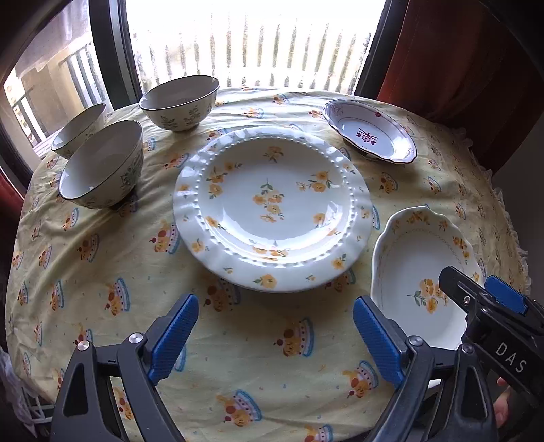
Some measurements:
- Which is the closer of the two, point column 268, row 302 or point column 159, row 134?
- point column 268, row 302
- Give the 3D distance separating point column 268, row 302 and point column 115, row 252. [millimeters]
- 180 mm
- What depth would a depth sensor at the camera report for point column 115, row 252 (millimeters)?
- 188 mm
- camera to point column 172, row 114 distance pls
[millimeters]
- 217 mm
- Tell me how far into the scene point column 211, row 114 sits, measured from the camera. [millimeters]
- 309 mm
